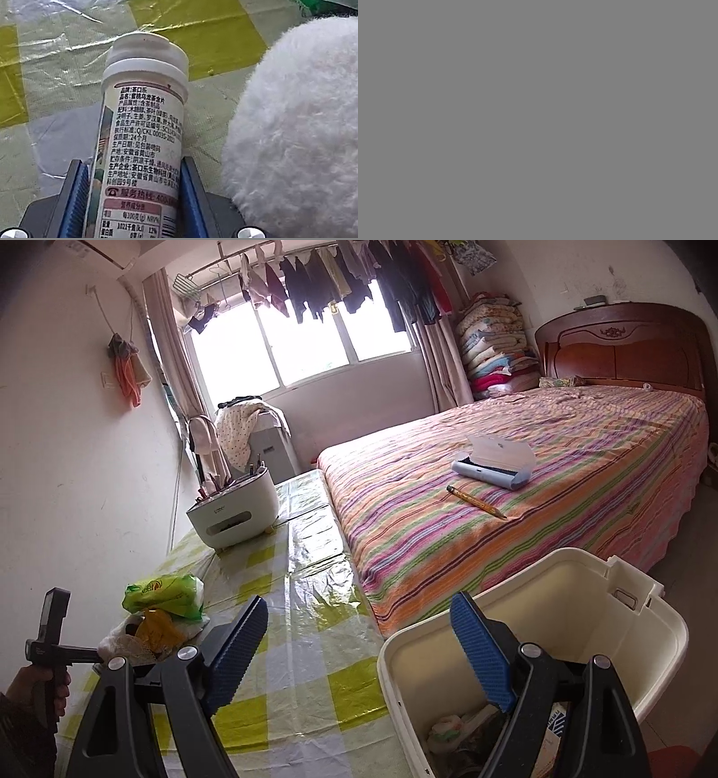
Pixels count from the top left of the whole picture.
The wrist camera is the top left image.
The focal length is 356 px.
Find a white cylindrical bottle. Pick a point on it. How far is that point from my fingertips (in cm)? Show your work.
Where the fingertips would meet: at (128, 179), depth ≈ 13.1 cm
White cylindrical bottle: at (145, 100), depth ≈ 10.9 cm
Ahead = object depth - fingertip depth = 10.9 - 13.1 = -2.2 cm
Right of the fingertips ≈ 0.5 cm
Down from the fingertips ≈ -3.0 cm
Straight-line distance = √(ahead² + right² + down²) = √((-2.2)² + 0.5² + (-3.0)²) = 3.8 cm
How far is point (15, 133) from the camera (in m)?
0.139
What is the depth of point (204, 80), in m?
0.152
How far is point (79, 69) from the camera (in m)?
0.155
